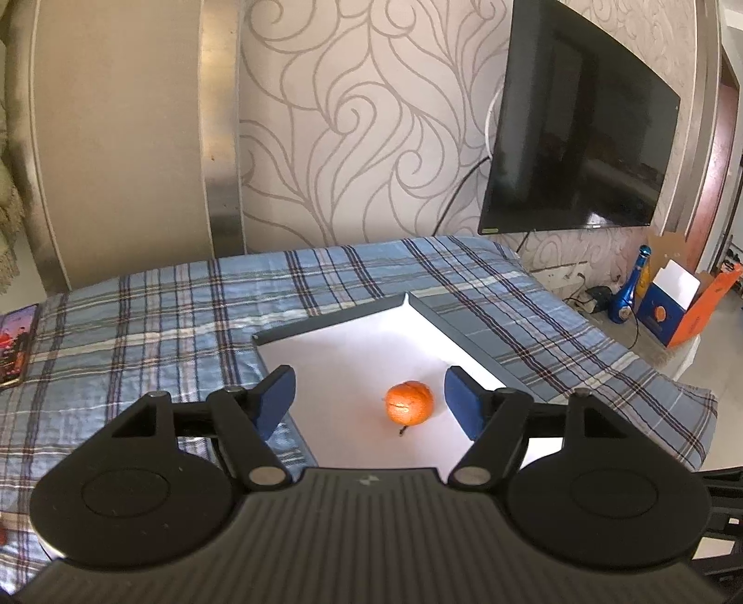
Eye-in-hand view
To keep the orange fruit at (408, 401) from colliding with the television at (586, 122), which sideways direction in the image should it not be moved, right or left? right
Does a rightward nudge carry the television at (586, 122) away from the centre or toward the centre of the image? away from the centre
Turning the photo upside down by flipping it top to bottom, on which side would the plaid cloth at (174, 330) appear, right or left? left
